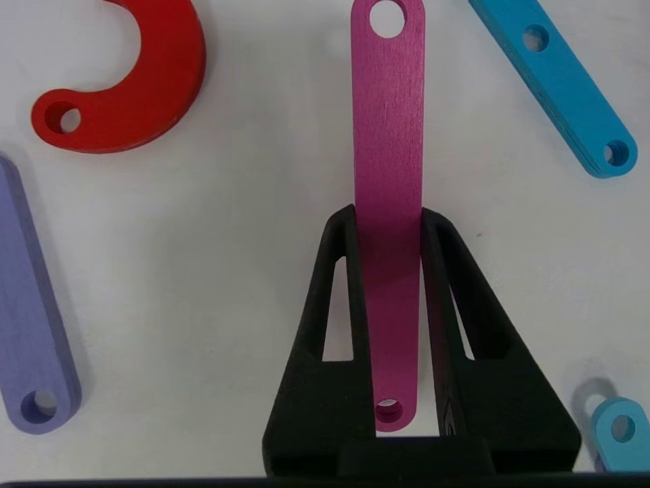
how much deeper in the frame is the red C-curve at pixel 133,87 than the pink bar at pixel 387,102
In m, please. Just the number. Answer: 0.028
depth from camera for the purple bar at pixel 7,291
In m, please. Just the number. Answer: 0.138
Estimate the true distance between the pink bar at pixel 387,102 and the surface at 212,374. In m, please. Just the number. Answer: 0.101
